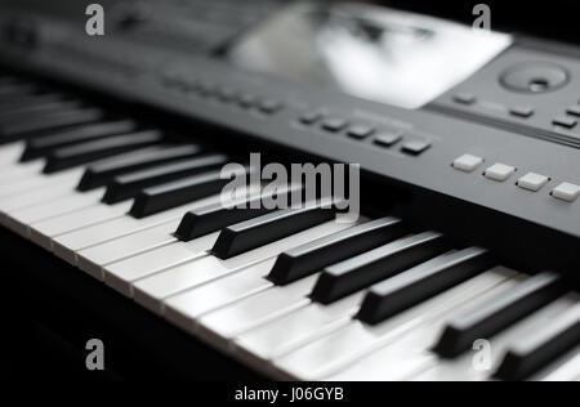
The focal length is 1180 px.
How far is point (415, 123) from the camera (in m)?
0.60
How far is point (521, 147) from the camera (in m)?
0.56
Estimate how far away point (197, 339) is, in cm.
49.1
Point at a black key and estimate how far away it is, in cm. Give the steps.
Position in the image: (334, 249)
Endpoints: (268, 274), (401, 223)
Size in pixels = √((401 − 268)² + (274 − 223)²) = 142 px
True size ≈ 6.4 cm
Distance from the camera = focal length × true size ÷ size in pixels = 1180 × 6.4 ÷ 142 = 53.2 cm
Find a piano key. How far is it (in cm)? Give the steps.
Position in the image: (382, 334)
Endpoints: (279, 375), (513, 272)
Size in pixels = √((513 − 279)² + (375 − 272)²) = 256 px
True size ≈ 10.3 cm
Distance from the camera = focal length × true size ÷ size in pixels = 1180 × 10.3 ÷ 256 = 47.5 cm
